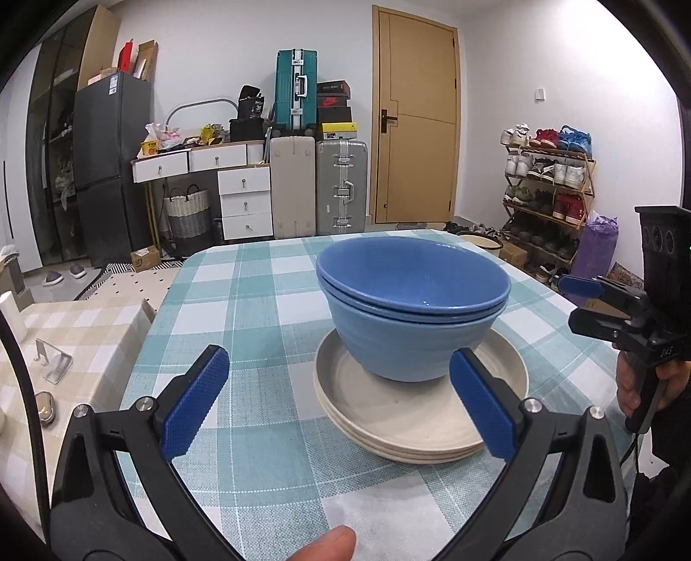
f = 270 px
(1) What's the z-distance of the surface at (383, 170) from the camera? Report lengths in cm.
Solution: 256.6 cm
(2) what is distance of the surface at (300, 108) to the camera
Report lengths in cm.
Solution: 177.2 cm
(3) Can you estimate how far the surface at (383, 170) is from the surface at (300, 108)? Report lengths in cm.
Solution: 111.8 cm
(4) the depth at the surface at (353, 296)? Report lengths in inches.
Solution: 7.3 in
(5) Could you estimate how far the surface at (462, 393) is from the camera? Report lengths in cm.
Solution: 8.9 cm
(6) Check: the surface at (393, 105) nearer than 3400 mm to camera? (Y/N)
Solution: Y
